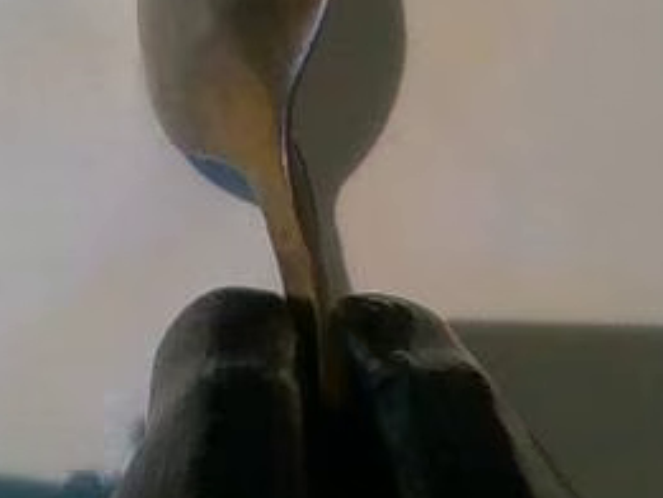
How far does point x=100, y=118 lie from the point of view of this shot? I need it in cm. roughly 11.5 cm
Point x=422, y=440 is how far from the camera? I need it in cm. roughly 7.1 cm
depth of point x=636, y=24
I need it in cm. roughly 14.2 cm
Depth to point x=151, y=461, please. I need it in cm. roughly 8.2 cm
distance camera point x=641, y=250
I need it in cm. roughly 12.2 cm
